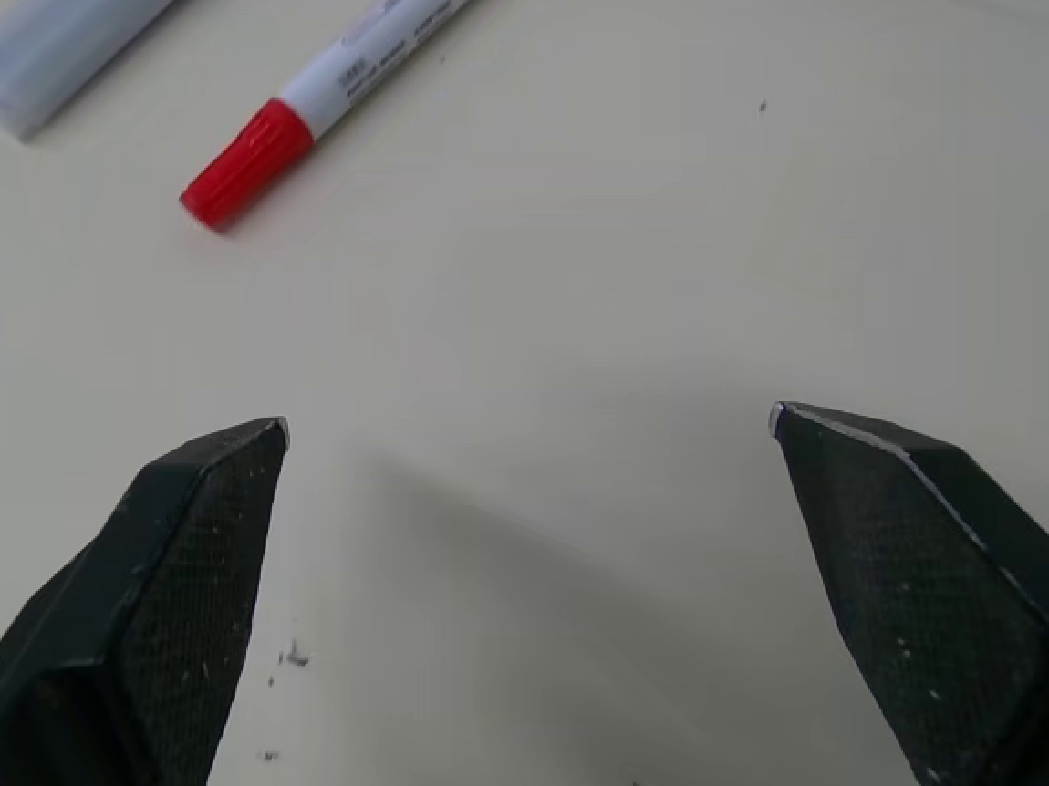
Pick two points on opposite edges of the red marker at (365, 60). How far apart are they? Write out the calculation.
Real size ≈ 1.3 cm
Edges: (342, 36), (382, 79)
Apparent size = sqrt((382 - 342)^2 + (79 - 36)^2) = 59 px
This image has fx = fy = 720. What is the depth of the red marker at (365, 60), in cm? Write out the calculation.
Depth = focal length * real size / apparent size = 720 * 1.3 / 59 = 15.9 cm
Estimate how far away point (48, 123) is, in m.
0.184
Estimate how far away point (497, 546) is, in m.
0.118
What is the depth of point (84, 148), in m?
0.181
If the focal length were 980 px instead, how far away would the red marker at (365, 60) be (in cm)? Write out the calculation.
Depth = focal length * real size / apparent size = 980 * 1.3 / 59 = 21.6 cm
